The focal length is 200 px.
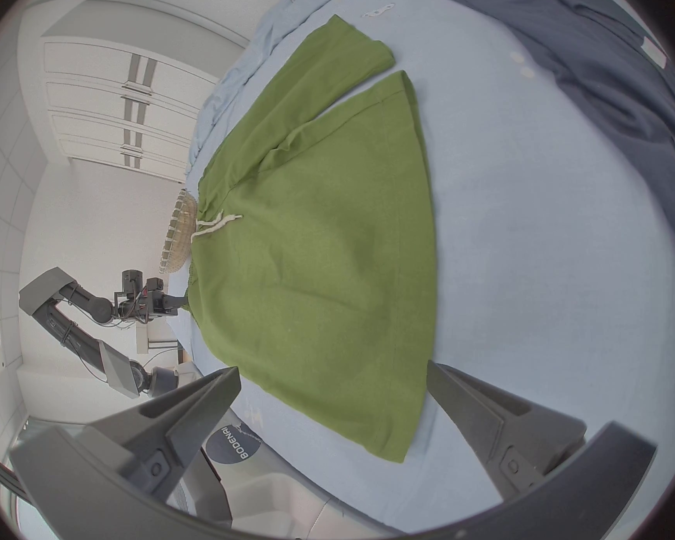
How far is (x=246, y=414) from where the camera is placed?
0.721ft

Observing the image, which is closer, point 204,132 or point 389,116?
point 389,116

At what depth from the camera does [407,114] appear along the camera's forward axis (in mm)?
110

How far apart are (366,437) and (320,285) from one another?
10.9cm

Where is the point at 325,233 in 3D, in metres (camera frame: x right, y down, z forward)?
(-0.008, -0.027, 0.146)

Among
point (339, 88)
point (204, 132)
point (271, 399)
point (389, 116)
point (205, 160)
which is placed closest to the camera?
point (389, 116)

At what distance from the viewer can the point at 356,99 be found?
0.431 ft

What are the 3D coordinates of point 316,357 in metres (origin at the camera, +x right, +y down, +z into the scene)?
(-0.014, 0.061, 0.133)

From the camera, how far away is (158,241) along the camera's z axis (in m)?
2.359

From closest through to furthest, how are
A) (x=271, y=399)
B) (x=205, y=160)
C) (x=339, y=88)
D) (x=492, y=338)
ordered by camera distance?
(x=492, y=338), (x=339, y=88), (x=271, y=399), (x=205, y=160)

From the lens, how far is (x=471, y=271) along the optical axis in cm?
9.3

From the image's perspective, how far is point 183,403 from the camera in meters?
0.048

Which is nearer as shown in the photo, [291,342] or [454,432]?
[454,432]

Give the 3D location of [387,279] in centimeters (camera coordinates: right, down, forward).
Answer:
(2.9, 0.6, 11.4)

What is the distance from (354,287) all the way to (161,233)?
348.8 cm

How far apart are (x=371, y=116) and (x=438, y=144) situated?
0.055 meters

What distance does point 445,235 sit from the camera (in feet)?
0.337

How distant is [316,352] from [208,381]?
0.079 meters

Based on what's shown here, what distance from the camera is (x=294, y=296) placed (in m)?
0.154

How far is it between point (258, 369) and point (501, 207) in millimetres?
223

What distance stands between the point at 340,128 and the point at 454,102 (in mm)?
91

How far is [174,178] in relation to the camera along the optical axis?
1.777 meters

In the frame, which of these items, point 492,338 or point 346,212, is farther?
point 346,212
